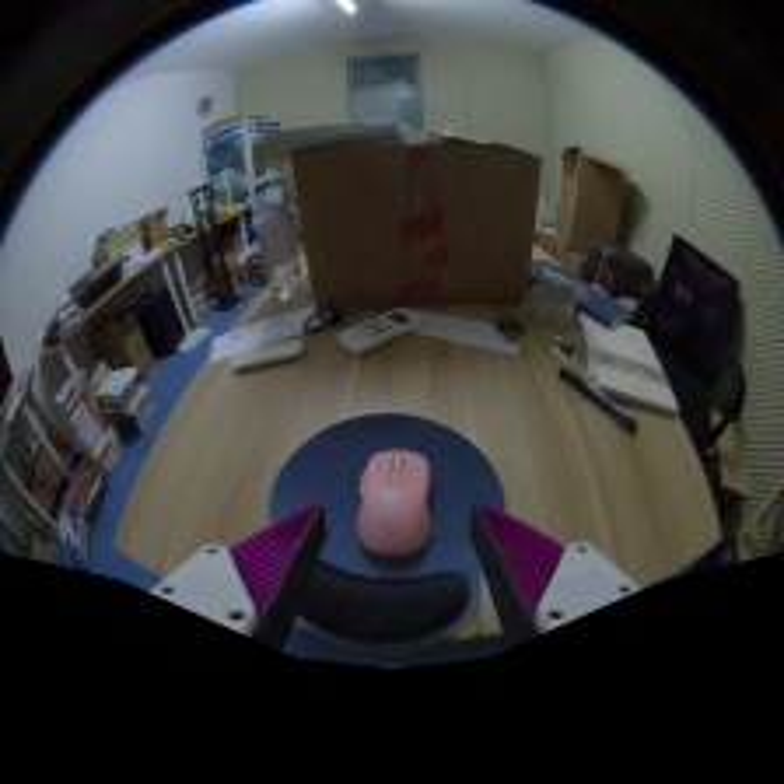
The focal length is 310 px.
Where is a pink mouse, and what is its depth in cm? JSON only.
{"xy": [393, 519], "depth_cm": 22.9}
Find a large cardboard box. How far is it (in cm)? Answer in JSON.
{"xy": [449, 222], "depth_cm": 44.5}
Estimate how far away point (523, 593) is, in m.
0.074
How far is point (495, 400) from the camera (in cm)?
37.4
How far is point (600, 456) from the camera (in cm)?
29.6
